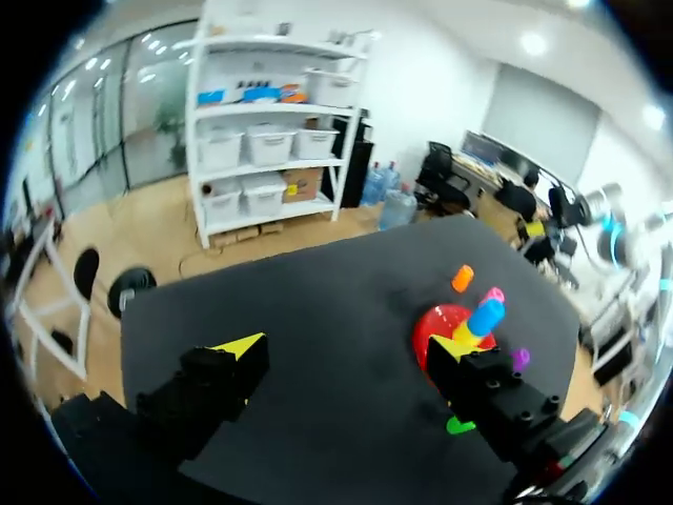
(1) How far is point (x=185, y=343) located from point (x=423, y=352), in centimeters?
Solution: ~36.9 centimeters
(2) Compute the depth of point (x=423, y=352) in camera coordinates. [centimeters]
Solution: ~31.1 centimeters
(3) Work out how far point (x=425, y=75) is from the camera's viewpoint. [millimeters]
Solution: ~1648 millimeters
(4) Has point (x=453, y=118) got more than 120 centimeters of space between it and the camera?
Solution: Yes
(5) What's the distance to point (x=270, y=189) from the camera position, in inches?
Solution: ~54.9 inches
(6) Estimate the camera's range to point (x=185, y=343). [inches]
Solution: ~9.9 inches
